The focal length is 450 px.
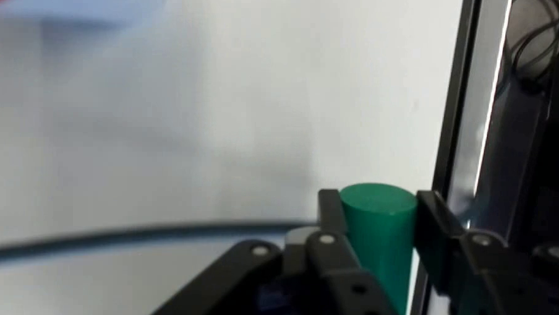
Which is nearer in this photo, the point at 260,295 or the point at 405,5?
the point at 260,295

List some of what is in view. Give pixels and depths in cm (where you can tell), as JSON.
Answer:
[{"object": "green block", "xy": [380, 252], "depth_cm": 15.7}, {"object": "cord", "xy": [112, 237]}]

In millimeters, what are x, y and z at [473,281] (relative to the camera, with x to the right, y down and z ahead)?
(46, 29, 105)

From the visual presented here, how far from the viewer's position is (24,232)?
0.28 meters

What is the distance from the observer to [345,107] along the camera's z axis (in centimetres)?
25.5

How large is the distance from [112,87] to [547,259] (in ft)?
0.77

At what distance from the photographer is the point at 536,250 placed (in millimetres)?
120

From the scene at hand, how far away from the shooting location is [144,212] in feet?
0.90

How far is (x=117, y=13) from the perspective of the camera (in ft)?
0.74

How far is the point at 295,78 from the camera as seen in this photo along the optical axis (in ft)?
0.84

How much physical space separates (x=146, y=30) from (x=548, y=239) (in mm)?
933

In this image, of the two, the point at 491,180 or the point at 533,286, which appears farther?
the point at 491,180

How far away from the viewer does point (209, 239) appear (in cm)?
27.5

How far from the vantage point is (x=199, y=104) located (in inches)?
10.33

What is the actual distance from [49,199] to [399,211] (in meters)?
0.22

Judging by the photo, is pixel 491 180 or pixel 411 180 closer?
pixel 411 180

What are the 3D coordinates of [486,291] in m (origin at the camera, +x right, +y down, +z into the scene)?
(0.044, 0.029, 0.094)

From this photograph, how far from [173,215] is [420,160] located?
0.15 metres
